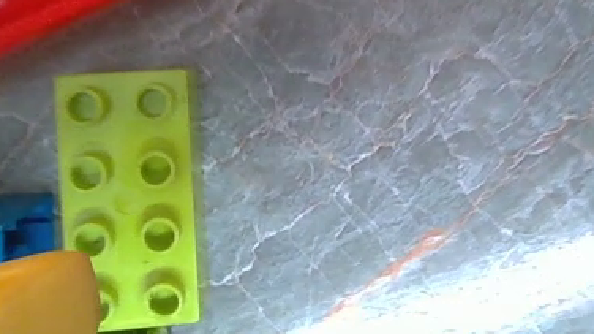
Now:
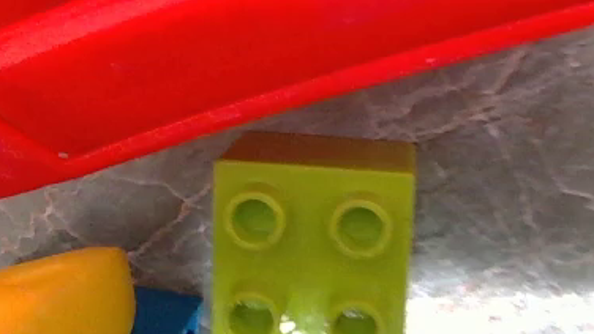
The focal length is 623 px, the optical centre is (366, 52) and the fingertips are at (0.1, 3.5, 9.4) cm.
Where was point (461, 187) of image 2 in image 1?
[223, 79]
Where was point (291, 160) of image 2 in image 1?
[104, 71]
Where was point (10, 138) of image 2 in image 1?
out of view
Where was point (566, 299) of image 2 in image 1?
[305, 144]
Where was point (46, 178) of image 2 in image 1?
out of view
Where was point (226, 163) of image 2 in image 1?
[61, 78]
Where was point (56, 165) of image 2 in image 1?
out of view
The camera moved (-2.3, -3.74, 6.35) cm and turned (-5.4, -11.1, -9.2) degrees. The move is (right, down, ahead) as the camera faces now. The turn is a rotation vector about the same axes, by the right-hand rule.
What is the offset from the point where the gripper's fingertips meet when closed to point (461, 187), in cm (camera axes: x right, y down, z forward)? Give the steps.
Match in image 1: (223, 79)
Lens distortion: small
With the camera's turn undone = (223, 79) rotated by (5.4, 11.1, 9.2) degrees = (348, 7)
Disparity in y = 7 - 187 = -180 px
Pixels from centre = 7 - 52 = -45 px
Depth = (focal length · move down - pixels from centre · move ahead) / disparity = (623 · (-3.74) - (-45) · 6.35) / (-180) = (-2330.02 - (-285.75)) / (-180) = -2044.27 / (-180) = 11.4 cm
Right of the camera = (x - centre x) · depth / focal length = (461 - 366) · 11.4 / 623 = 1.7 cm
Down from the camera = (y - centre y) · depth / focal length = (187 - 52) · 11.4 / 623 = 2.5 cm
From the fingertips = (right, down, depth) - fingertips = (1.7, 2.5, 11.4) - (0.1, 3.5, 9.4) = (1.6, -1.0, 2.0) cm
Between the fingers? no
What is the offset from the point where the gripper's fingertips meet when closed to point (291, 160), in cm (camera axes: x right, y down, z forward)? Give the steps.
Match in image 1: (104, 71)
Lens distortion: small
With the camera's turn undone = (104, 71) rotated by (5.4, 11.1, 9.2) degrees = (241, -18)
Disparity in y = -18 - 160 = -178 px
Pixels from centre = -18 - 52 = -70 px
Depth = (focal length · move down - pixels from centre · move ahead) / disparity = (623 · (-3.74) - (-70) · 6.35) / (-178) = (-2330.02 - (-444.5)) / (-178) = -1885.52 / (-178) = 10.6 cm
Right of the camera = (x - centre x) · depth / focal length = (291 - 366) · 10.6 / 623 = -1.3 cm
Down from the camera = (y - centre y) · depth / focal length = (160 - 52) · 10.6 / 623 = 1.8 cm
From the fingertips = (right, down, depth) - fingertips = (-1.3, 1.8, 10.6) - (0.1, 3.5, 9.4) = (-1.4, -1.7, 1.2) cm
Between the fingers? no
